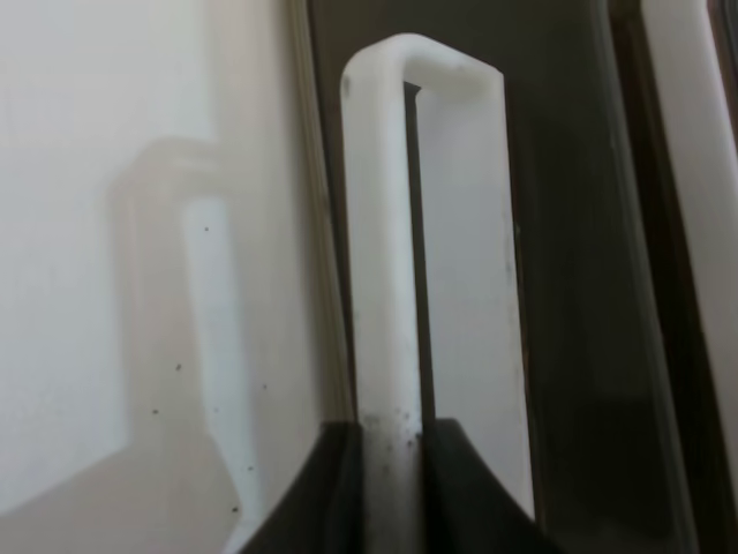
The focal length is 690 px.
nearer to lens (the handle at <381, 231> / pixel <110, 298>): handle at <381, 231>
